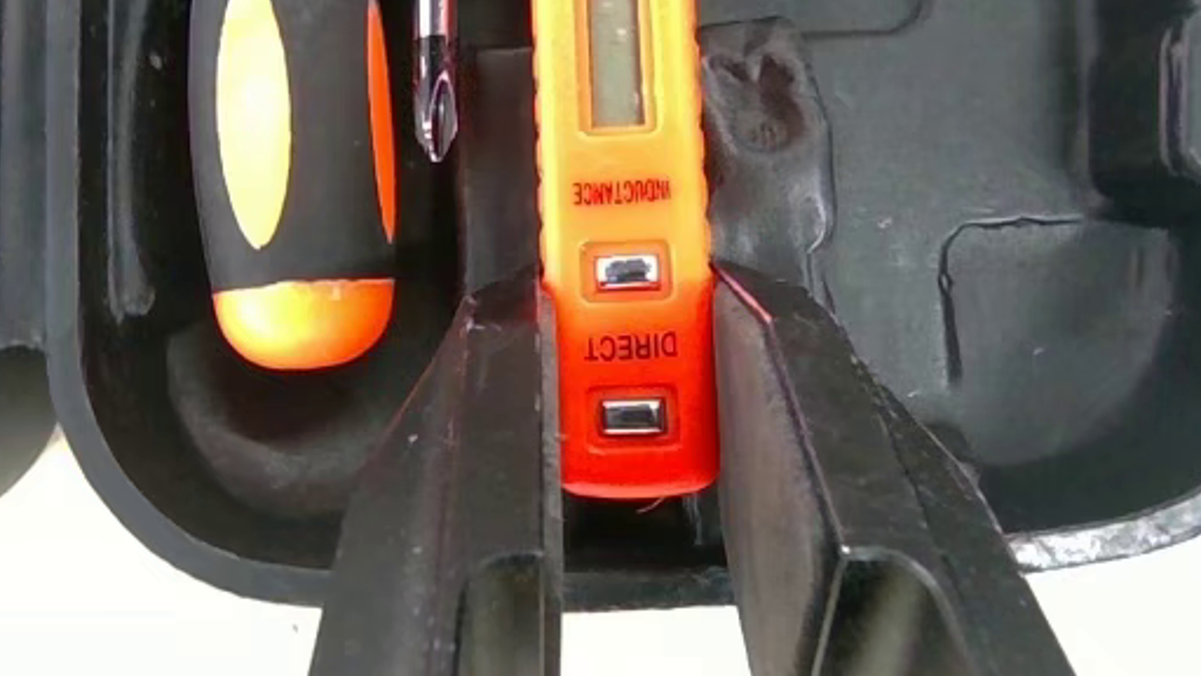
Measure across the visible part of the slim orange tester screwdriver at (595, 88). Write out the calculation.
Real size ≈ 1.7 cm
Edges: (537, 91), (697, 85)
Apparent size = √((697 - 537)² + (91 - 85)²) = 160 px
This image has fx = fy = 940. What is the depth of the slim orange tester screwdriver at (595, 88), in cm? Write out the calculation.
Distance = focal length × real size / apparent size = 940 × 1.7 / 160 = 10.0 cm
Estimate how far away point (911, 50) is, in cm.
11.8
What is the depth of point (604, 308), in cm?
9.2
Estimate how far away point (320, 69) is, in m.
0.105
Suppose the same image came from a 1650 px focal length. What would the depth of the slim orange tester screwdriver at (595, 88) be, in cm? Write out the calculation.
Distance = focal length × real size / apparent size = 1650 × 1.7 / 160 = 17.5 cm
